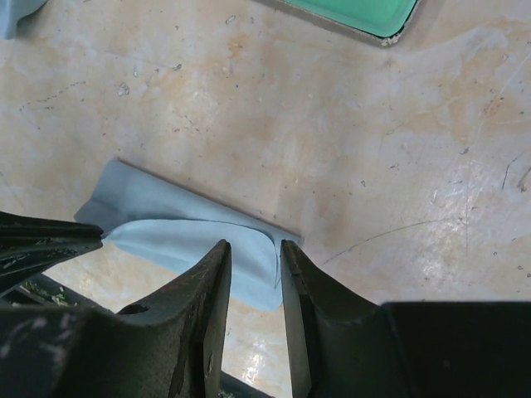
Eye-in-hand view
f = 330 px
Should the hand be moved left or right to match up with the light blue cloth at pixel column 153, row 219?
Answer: left
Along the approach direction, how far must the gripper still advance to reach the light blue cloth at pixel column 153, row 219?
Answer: 47 mm
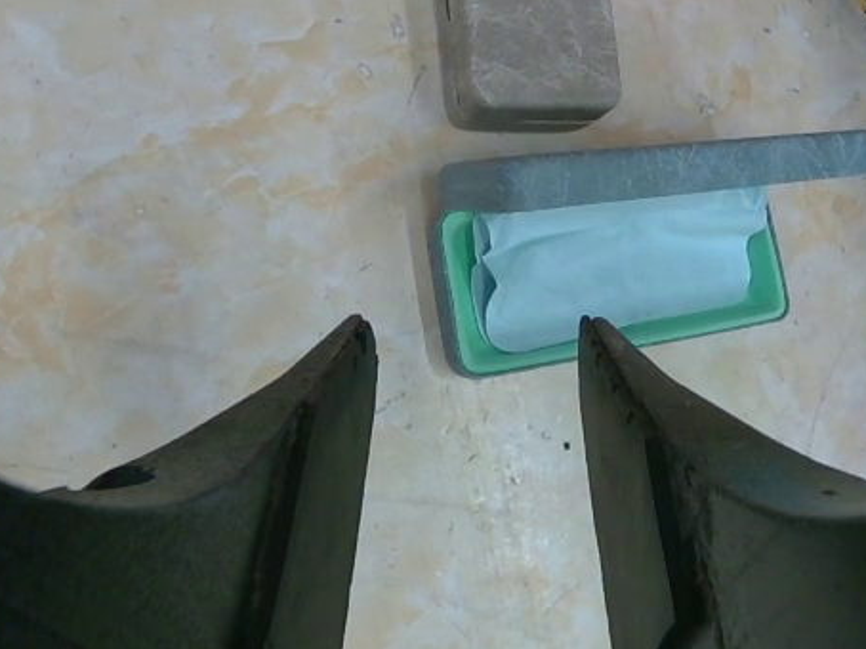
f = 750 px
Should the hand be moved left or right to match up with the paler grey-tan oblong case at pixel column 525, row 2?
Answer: right
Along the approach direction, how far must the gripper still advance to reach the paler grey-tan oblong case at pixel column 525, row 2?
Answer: 180 mm
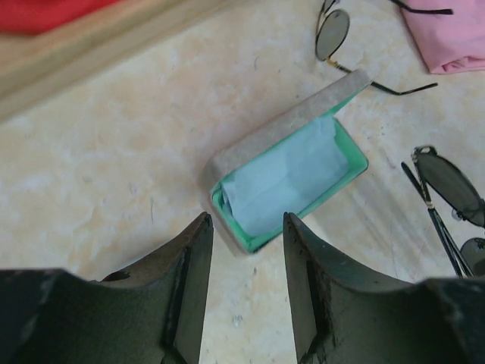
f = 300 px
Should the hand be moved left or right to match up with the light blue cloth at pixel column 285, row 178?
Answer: right
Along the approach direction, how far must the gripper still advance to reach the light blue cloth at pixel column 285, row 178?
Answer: 109 mm
